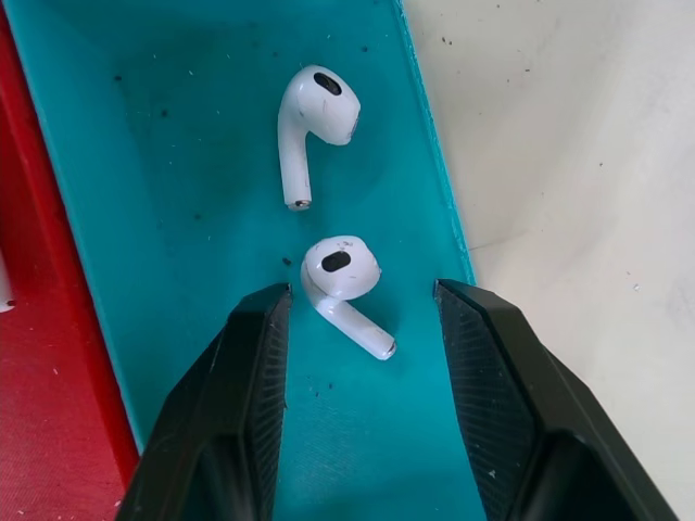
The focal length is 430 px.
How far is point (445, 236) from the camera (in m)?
0.12
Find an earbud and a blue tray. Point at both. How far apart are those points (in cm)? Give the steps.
Earbud: at (319, 103), depth ≈ 10.3 cm
Blue tray: at (158, 92), depth ≈ 12.0 cm
Gap in the image plane ≈ 4.8 cm
Depth gap = 12.0 − 10.3 = 1.7 cm
Total distance = √(gap in the image plane² + depth gap²) = √(4.8² + 1.7²) = 5.1 cm
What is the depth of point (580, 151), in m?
0.13
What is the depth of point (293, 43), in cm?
11.8
